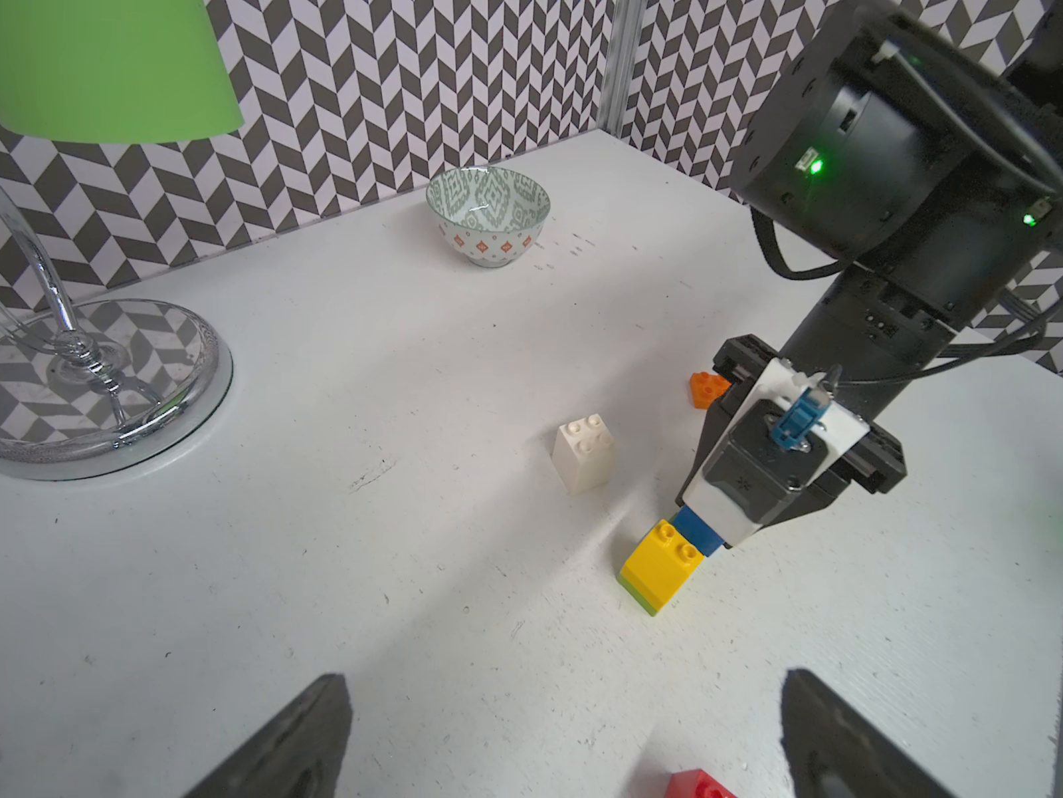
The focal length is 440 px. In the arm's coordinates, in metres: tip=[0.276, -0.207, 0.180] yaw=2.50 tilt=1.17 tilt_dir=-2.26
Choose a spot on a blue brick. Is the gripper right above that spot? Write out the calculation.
Blue brick: pixel (700, 541)
Spot straight below the gripper: (503, 758)
Gap right in the image ≈ 0.108 m
Gap up in the image ≈ 0.093 m
Image right, in the arm's axes = (cos(yaw), sin(yaw)) = (cos(2.50), sin(2.50)) = (-0.801, 0.598)
Image up, in the arm's axes = (-sin(yaw), cos(yaw)) = (-0.598, -0.801)
Move = gap right × image right + gap up × image up = 0.108 × (-0.801, 0.598) + 0.093 × (-0.598, -0.801) = (-0.142, -0.010) m
Goal = tip + move = (0.276, -0.207) + (-0.142, -0.010) = (0.134, -0.217) m
Distance to move = √((-0.142)² + (-0.010)²) = 0.142 m
Lined up (within 0.02 m)? 0.142 ≥ 0.02, so no
